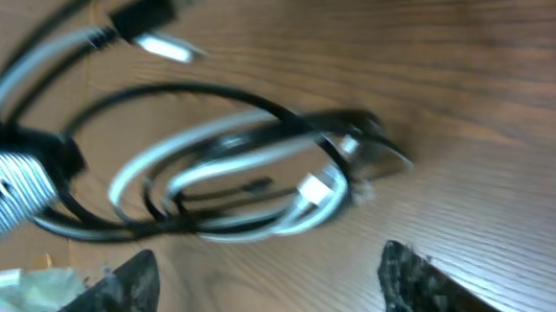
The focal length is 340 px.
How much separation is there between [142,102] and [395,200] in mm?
459

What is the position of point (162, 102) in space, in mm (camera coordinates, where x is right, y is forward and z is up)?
(-177, 510, 81)

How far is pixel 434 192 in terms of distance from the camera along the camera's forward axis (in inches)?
9.21

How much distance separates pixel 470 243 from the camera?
0.22 meters

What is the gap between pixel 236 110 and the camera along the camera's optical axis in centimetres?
38.4

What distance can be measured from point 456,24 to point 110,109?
638 mm

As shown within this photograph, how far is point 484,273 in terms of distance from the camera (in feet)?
0.69

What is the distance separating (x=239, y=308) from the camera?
367 mm

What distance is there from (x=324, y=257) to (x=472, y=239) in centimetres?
11.8

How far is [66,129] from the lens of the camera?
2.582ft

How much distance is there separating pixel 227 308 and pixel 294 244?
134mm

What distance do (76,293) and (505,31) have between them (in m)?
1.06

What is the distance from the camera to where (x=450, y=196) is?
22.6 cm

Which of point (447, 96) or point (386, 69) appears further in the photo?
point (386, 69)

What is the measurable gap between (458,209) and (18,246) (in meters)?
0.93

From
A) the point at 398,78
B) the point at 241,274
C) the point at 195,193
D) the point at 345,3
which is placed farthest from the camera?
the point at 195,193

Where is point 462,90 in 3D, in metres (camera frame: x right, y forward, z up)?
(0.119, 0.224, 0.042)

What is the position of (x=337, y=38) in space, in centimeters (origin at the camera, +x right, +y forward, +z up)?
(5.0, 29.3, 10.1)

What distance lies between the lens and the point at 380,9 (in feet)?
0.87

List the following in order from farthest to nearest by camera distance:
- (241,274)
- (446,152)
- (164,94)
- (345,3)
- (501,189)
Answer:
(164,94) → (241,274) → (345,3) → (446,152) → (501,189)

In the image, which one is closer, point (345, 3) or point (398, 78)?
point (398, 78)

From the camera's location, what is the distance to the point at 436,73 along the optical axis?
236mm

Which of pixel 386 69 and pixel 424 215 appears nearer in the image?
pixel 424 215
